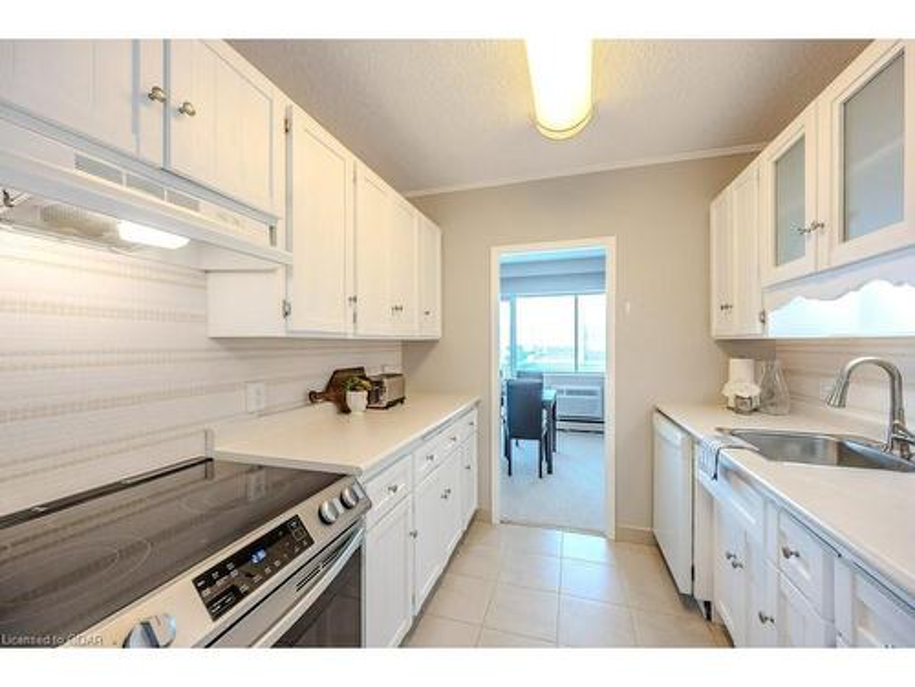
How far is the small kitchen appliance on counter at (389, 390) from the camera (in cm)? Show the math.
Edges: (368, 391), (405, 391)
Physical span: about 21.1 cm
Apparent span = 405 - 368 = 37 px
Focal length: about 360 px
Distance from the camera = focal length * physical span / apparent span = 360 * 21.1 / 37 = 205.3 cm
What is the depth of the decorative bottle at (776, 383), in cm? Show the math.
Edges: (775, 359), (775, 414)
Physical span: about 28.2 cm
Apparent span = 414 - 359 = 55 px
Distance from the camera = focal length * physical span / apparent span = 360 * 28.2 / 55 = 184.6 cm
